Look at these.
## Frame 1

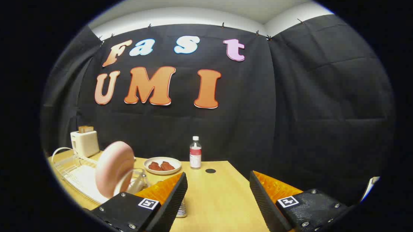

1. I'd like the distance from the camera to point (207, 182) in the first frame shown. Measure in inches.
About 16.8 inches
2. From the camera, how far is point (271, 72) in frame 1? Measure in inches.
About 31.5 inches
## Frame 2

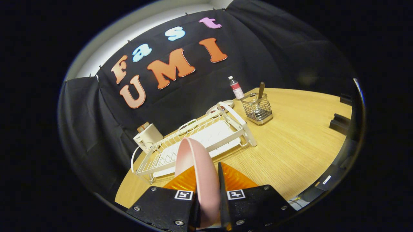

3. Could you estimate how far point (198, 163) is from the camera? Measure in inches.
About 4.2 inches
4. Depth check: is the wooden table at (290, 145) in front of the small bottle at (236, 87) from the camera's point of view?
Yep
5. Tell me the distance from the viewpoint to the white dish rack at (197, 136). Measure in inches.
About 19.7 inches
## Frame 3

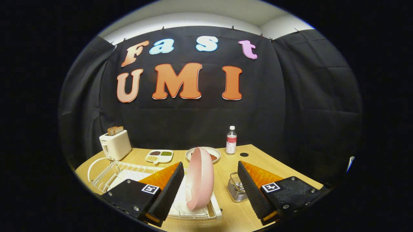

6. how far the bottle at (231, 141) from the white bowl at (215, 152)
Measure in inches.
About 4.7 inches
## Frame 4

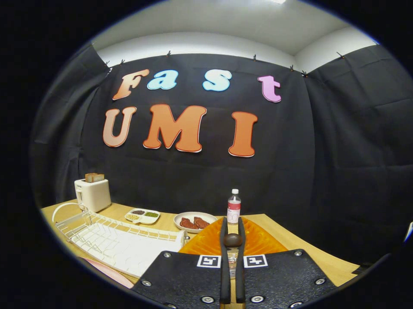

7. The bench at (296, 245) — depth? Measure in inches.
About 11.5 inches
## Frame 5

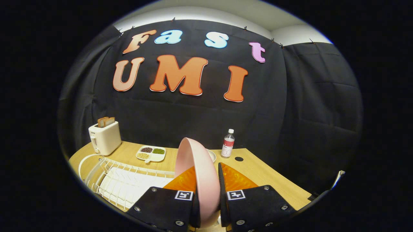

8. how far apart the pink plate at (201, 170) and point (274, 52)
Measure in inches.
About 46.8 inches
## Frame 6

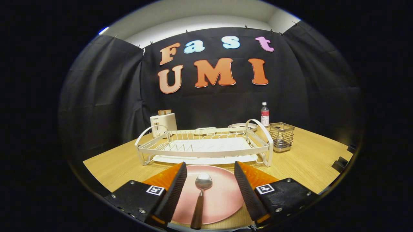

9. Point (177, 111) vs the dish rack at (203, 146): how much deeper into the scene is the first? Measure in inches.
About 18.7 inches
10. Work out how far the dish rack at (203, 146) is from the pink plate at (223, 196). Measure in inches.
About 11.5 inches
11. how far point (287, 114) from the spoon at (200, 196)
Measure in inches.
About 38.0 inches
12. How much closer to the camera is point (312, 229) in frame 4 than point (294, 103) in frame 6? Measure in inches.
5.1 inches
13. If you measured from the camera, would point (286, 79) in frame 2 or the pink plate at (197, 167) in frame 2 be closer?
The pink plate at (197, 167) in frame 2
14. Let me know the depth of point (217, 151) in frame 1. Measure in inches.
About 29.7 inches
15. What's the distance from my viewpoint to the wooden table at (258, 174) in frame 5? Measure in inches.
About 15.6 inches
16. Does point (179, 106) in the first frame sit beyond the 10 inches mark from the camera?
Yep
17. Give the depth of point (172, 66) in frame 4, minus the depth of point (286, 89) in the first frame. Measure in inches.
5.5 inches
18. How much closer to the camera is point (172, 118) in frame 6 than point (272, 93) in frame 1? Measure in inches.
4.1 inches
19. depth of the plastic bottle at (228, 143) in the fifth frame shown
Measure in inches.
About 21.3 inches
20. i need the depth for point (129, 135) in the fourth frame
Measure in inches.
About 30.0 inches
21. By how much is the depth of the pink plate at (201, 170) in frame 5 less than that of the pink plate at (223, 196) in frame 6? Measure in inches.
2.1 inches
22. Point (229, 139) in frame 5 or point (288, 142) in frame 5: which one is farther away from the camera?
Point (288, 142) in frame 5
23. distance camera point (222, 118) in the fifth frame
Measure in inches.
About 27.3 inches
